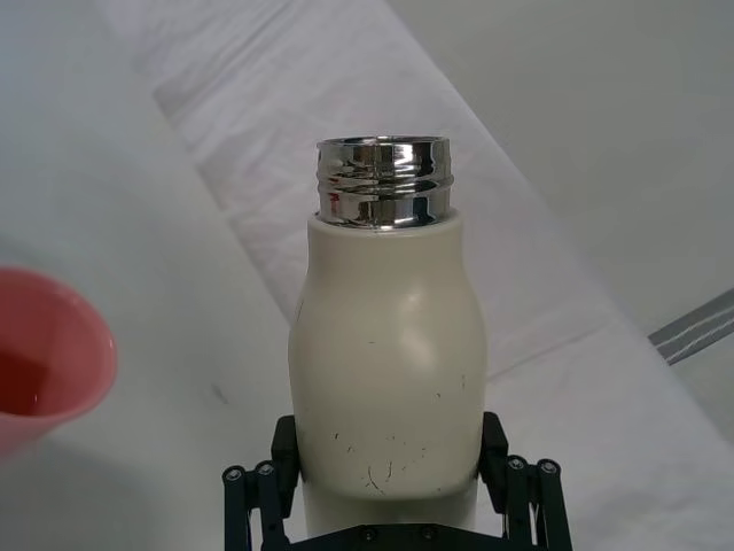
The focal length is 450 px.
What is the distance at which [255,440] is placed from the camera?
358 millimetres

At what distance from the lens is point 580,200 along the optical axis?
0.719m

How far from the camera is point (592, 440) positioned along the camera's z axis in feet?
1.567

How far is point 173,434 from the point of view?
0.977ft

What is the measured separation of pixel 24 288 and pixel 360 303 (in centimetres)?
14.8

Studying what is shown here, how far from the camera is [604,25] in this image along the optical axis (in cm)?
69.6

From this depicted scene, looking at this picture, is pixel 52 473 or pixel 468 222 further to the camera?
pixel 468 222

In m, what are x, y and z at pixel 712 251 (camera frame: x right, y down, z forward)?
(0.494, -0.045, 0.647)

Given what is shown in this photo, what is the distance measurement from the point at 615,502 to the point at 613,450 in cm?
5.4

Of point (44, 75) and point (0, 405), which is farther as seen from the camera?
point (44, 75)

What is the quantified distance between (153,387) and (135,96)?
1.341 ft

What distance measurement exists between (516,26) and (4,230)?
76.6 cm

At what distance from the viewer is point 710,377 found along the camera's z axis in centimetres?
64.7

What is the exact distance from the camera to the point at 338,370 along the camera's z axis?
0.438ft

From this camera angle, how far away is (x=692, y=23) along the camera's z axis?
0.660 m

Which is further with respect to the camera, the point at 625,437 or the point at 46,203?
the point at 625,437

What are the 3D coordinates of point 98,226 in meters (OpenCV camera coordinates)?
(-0.219, -0.045, 0.359)

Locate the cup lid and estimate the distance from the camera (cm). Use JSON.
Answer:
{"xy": [46, 357], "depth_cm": 19.9}
